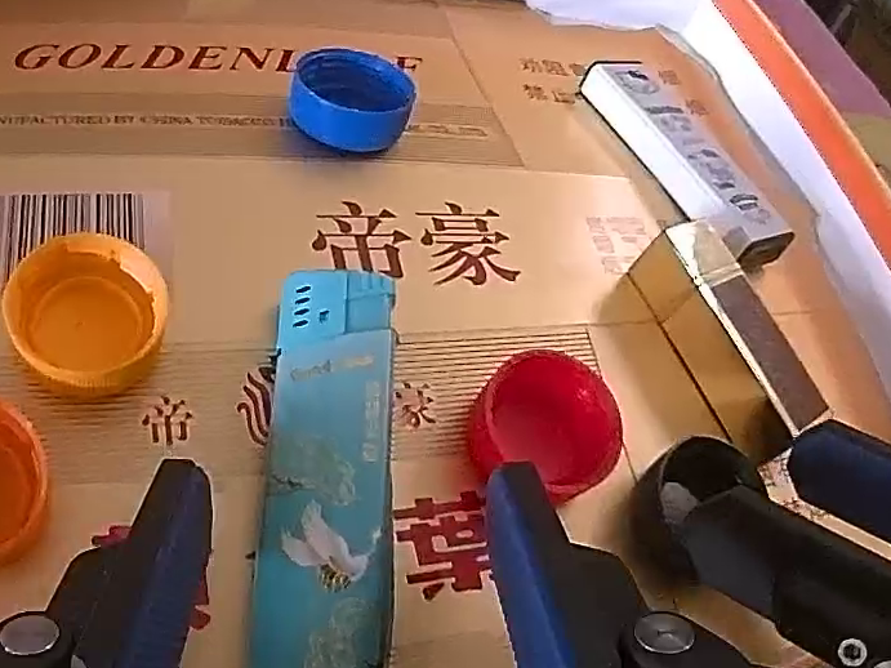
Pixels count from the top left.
Suppose the teal lighter and the red cap @ (547, 424) swapped spots. In the image, which side of the red cap @ (547, 424) would the teal lighter then be on: left or right?
right

When rendering a z-buffer whose values increase with distance from the camera, which has the larger value, the blue cap @ (351, 102) or the teal lighter?
the blue cap

Viewing this image upside down (turned, not mirrored), which side of the red cap @ (547, 424) is the teal lighter on, left or right?
right

Would a student be correct in claiming the camera is closer to the teal lighter than to the blue cap @ (351, 102)?
yes

